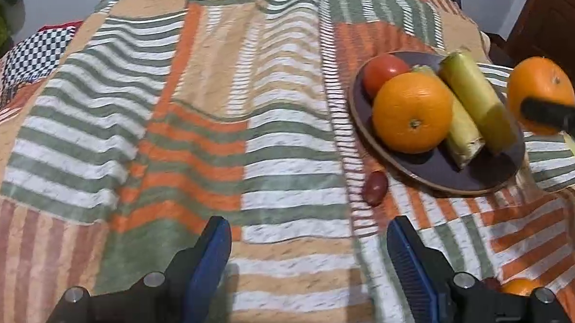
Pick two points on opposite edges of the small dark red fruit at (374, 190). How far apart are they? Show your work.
Physical size ≈ 2.8 cm
Opposite edges: (369, 205), (382, 170)
Size in pixels = √((382 − 369)² + (205 − 170)²) = 37 px
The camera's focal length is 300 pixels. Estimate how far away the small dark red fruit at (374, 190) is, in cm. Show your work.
Distance = focal length × physical size ÷ size in pixels = 300 × 2.8 ÷ 37 = 22.7 cm
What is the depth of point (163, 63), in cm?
29.6
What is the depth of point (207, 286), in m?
0.085
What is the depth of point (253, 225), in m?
0.196
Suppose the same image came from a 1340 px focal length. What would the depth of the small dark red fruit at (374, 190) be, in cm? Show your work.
Distance = focal length × physical size ÷ size in pixels = 1340 × 2.8 ÷ 37 = 101.4 cm
